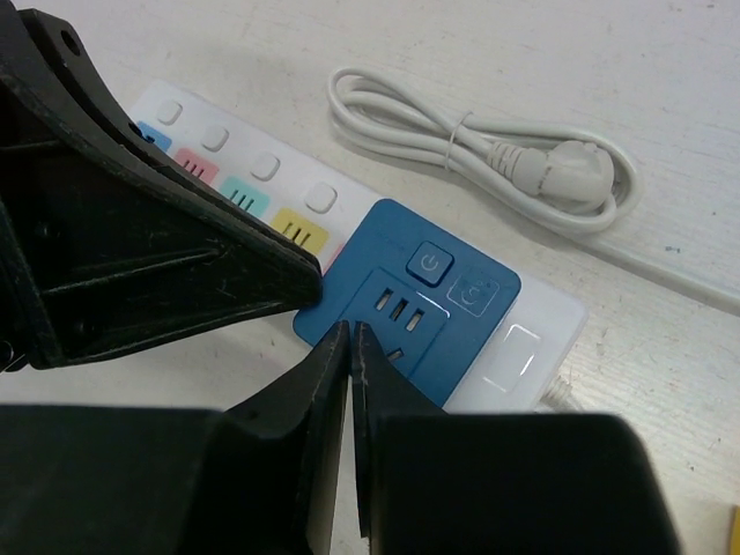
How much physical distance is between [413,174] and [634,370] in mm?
156

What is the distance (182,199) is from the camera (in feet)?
0.43

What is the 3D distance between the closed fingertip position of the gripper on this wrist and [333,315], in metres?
0.02

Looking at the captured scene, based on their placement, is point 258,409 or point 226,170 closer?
point 258,409

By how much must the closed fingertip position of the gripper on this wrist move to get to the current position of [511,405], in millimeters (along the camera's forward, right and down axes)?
(46, 68, 36)

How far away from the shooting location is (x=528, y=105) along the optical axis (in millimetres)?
262

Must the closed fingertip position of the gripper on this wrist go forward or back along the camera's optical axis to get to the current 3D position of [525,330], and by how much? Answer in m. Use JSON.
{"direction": "forward", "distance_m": 0.054}

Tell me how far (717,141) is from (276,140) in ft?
0.78

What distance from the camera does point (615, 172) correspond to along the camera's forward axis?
0.22 meters

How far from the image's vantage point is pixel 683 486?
0.654 feet

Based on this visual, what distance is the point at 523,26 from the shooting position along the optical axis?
277 mm

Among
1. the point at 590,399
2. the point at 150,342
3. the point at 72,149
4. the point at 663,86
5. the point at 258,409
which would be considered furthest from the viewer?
the point at 663,86

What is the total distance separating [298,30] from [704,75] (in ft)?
0.83

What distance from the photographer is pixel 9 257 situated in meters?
0.12

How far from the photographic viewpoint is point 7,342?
0.405 ft

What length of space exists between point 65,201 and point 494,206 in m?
0.20

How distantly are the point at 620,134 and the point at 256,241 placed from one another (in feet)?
0.70

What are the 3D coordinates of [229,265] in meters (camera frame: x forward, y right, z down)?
(0.143, -0.045, -0.006)

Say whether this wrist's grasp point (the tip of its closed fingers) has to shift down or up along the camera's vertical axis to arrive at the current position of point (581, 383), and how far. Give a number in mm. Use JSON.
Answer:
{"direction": "down", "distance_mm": 32}

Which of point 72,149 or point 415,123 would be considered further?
point 415,123

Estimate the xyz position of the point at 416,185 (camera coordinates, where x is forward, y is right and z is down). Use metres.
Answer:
(0.266, 0.027, -0.058)

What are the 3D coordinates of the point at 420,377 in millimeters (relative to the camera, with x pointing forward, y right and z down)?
(150, 16, 31)

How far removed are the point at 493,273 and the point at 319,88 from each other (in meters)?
0.21

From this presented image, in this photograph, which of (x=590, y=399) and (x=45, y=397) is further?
(x=45, y=397)

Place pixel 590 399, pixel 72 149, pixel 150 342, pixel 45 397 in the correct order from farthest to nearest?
pixel 45 397 → pixel 590 399 → pixel 150 342 → pixel 72 149

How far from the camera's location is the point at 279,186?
0.833ft

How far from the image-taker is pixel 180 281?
14.2cm
